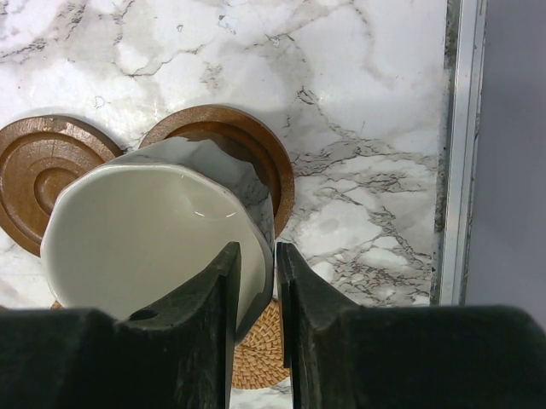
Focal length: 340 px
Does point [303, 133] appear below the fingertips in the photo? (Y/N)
N.

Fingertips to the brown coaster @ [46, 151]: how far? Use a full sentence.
From the fingertips, the distance to the brown coaster @ [46, 151] comes to 17.4 centimetres.

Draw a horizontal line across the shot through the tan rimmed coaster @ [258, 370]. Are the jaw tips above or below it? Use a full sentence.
In the shot, the jaw tips are above the tan rimmed coaster @ [258, 370].

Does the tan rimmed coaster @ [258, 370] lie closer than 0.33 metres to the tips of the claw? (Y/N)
Y

